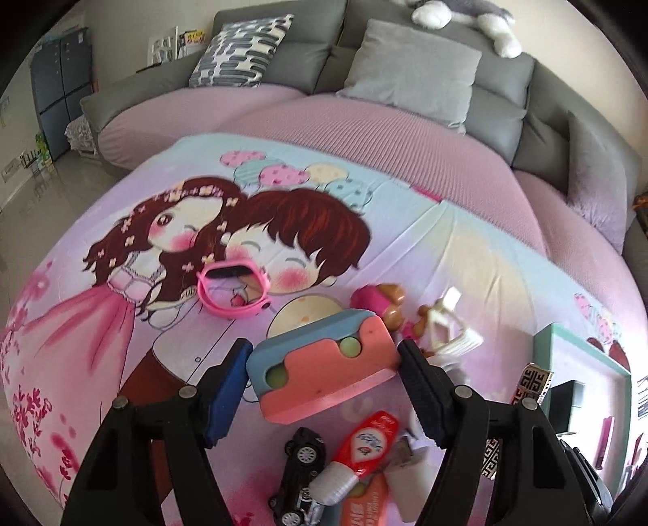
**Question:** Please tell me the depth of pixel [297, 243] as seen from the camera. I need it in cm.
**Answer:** 23.2

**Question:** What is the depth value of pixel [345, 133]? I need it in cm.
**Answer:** 42.7

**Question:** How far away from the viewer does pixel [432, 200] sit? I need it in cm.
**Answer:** 31.3

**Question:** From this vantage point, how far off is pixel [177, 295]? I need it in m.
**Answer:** 0.192

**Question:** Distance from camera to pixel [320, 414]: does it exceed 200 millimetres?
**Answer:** No.

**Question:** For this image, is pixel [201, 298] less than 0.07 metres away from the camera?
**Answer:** No.

